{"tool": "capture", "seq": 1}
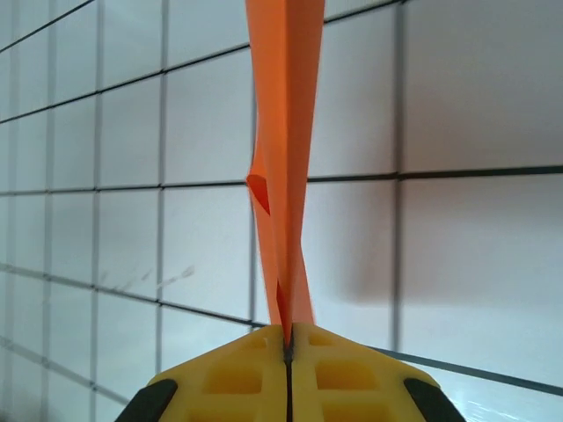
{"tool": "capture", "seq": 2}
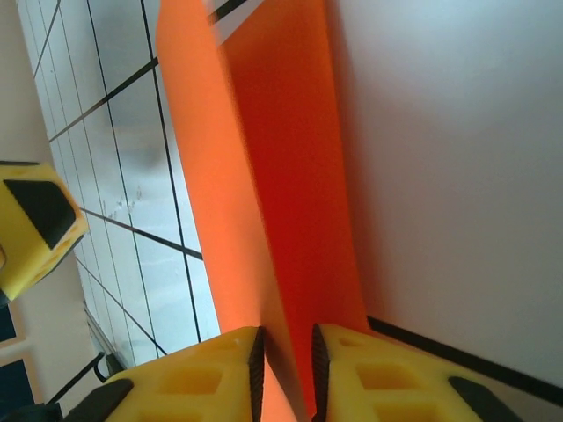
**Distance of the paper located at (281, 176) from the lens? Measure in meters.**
Along the camera's viewing axis, the paper located at (281, 176) is 0.095 metres out.

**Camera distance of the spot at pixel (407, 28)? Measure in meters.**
The distance from the camera to the spot at pixel (407, 28) is 0.073 metres.

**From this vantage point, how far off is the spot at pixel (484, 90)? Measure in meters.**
The camera is separated from the spot at pixel (484, 90) by 0.064 metres.

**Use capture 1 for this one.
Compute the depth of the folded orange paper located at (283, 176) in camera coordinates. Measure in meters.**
Relative to the camera, the folded orange paper located at (283, 176) sits at a depth of 0.074 metres.

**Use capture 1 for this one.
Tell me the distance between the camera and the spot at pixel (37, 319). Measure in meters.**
Relative to the camera, the spot at pixel (37, 319) sits at a depth of 0.417 metres.

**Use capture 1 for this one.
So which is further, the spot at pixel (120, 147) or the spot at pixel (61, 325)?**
Of the spot at pixel (120, 147) and the spot at pixel (61, 325), the one sitting further away is the spot at pixel (61, 325).

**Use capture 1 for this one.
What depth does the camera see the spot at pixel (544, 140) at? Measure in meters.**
The distance from the camera to the spot at pixel (544, 140) is 0.159 metres.

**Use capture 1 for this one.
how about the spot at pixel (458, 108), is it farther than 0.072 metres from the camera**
yes

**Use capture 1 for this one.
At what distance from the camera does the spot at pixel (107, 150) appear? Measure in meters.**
Looking through the camera, the spot at pixel (107, 150) is about 0.343 metres away.

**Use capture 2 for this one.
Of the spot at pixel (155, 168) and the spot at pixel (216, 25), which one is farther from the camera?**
Between the spot at pixel (216, 25) and the spot at pixel (155, 168), the object deeper in the scene is the spot at pixel (155, 168).

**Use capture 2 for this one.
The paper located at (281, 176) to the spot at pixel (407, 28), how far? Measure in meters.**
Taking depth into account, the paper located at (281, 176) and the spot at pixel (407, 28) are 0.045 metres apart.

